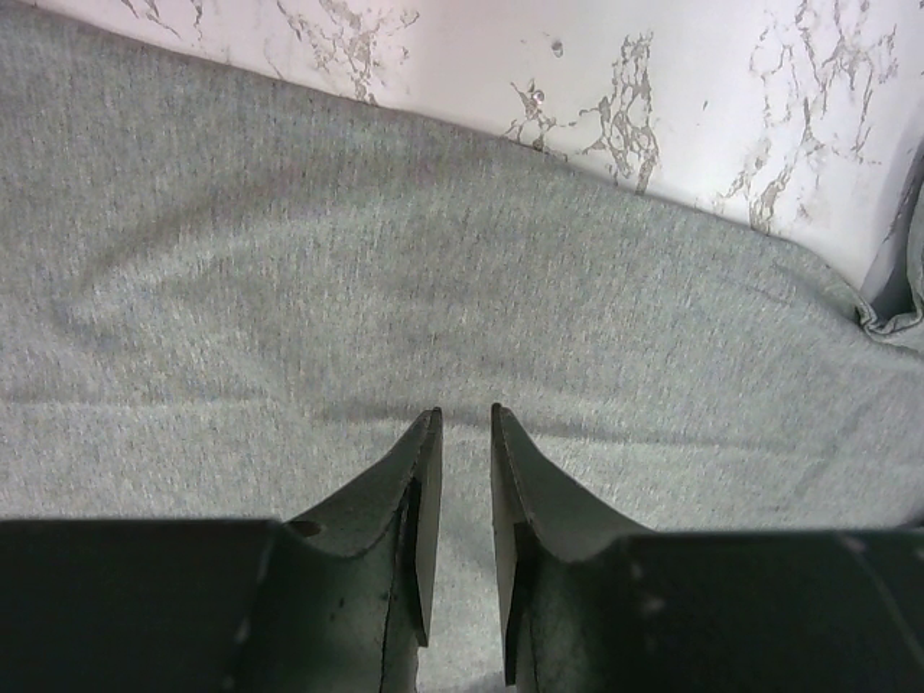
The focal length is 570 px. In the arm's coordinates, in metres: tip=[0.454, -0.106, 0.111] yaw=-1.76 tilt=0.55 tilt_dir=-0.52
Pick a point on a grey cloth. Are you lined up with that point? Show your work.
Grey cloth: at (257, 267)
Going straight down, the gripper lands at: (420, 314)
Offset right in the picture ≈ -0.063 m
Offset up in the picture ≈ 0.024 m
Picture right, in the arm's axes = (cos(yaw), sin(yaw)) = (cos(-1.76), sin(-1.76)) = (-0.188, -0.982)
Picture up, in the arm's axes = (-sin(yaw), cos(yaw)) = (0.982, -0.188)
Move = offset right × picture right + offset up × picture up = -0.063 × (-0.188, -0.982) + 0.024 × (0.982, -0.188) = (0.035, 0.057) m
Goal = tip + move = (0.454, -0.106) + (0.035, 0.057) = (0.489, -0.049) m
Distance to move = √(0.035² + 0.057²) = 0.067 m
Lined up (within 0.02 m)? 0.067 ≥ 0.02, so no
